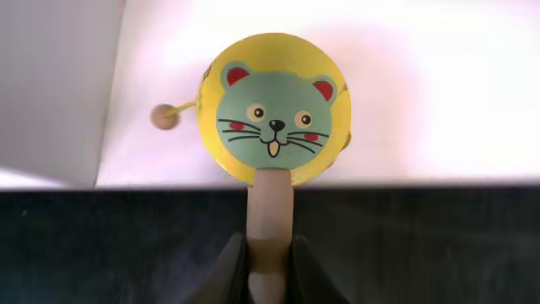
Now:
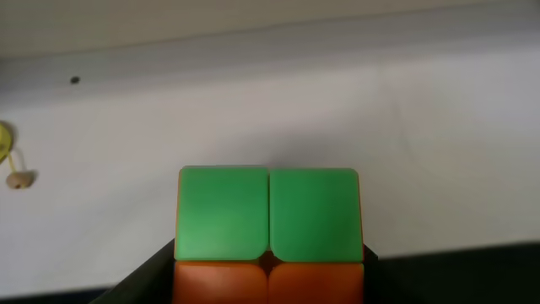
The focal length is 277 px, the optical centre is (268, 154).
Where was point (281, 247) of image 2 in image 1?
moved
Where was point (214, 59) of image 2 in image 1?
out of view
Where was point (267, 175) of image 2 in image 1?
moved
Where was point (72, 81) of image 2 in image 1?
out of view
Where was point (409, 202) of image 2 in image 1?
out of view
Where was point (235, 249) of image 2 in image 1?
moved
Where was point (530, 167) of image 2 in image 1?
out of view
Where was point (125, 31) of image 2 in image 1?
out of view
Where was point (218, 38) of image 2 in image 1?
out of view
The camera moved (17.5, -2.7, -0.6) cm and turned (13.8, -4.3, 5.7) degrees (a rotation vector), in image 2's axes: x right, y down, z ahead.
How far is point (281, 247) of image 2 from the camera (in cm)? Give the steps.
Match in image 1: it moved, so can't triangulate
Depth ≈ 7.3 cm
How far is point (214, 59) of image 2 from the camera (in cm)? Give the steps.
Match in image 1: out of view, so can't triangulate
Depth ≈ 29.3 cm
